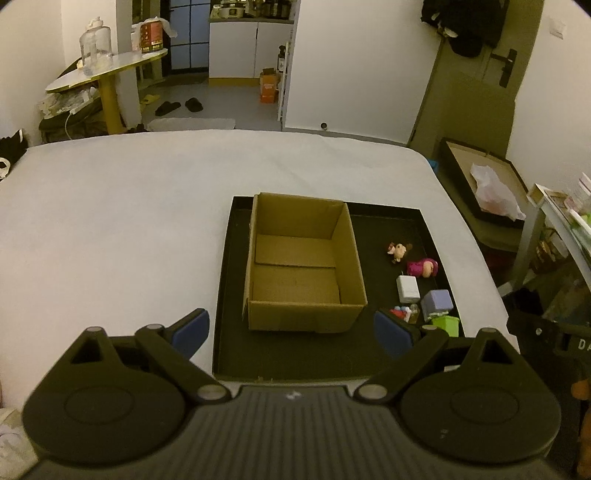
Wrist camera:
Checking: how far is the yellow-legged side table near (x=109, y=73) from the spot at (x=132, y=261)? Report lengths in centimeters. Estimated: 67.2 centimetres.
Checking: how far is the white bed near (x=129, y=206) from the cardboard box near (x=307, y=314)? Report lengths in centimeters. Estimated: 45.0 centimetres.
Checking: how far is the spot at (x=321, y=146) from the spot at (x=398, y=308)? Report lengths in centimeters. Estimated: 53.2 centimetres.
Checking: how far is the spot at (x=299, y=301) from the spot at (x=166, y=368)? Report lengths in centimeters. Estimated: 35.1 centimetres.
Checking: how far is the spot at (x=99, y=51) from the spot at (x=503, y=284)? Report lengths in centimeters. Estimated: 158.1 centimetres.
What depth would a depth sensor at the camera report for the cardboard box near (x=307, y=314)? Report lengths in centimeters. It's roughly 32.5 centimetres from the lens.
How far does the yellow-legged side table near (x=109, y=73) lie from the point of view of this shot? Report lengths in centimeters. That's 59.7 centimetres.
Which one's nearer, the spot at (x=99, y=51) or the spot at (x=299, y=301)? Closer: the spot at (x=299, y=301)
